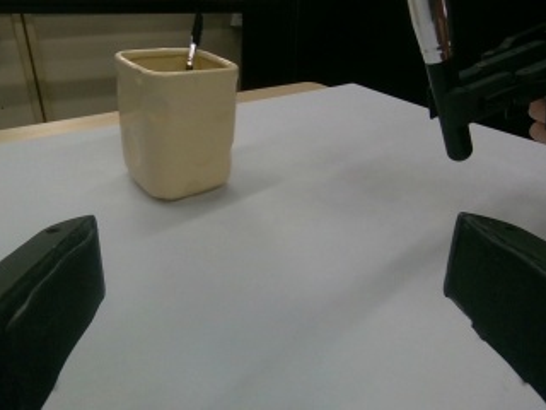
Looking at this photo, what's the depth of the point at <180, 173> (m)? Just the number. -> 0.294
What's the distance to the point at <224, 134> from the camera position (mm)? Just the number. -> 305
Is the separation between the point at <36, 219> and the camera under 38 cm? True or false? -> true
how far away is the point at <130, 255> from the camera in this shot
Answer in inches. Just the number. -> 9.8
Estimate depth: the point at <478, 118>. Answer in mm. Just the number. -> 249
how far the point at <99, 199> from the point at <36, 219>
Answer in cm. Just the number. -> 5.1
